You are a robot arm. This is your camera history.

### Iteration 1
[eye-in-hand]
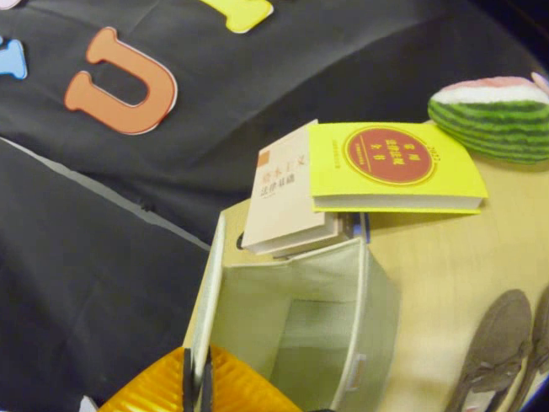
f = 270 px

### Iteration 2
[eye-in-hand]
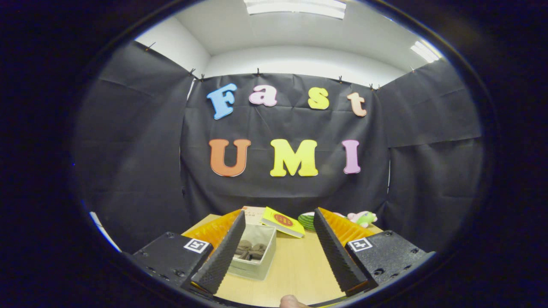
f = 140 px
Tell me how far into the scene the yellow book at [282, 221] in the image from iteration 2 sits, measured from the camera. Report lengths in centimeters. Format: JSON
{"answer_cm": 69.7}
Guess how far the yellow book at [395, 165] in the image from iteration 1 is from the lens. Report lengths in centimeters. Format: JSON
{"answer_cm": 35.9}
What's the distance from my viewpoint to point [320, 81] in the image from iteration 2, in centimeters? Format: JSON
{"answer_cm": 105.2}
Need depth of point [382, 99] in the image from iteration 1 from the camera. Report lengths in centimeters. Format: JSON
{"answer_cm": 53.0}
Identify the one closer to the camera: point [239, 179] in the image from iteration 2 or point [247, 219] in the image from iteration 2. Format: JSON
{"answer": "point [247, 219] in the image from iteration 2"}
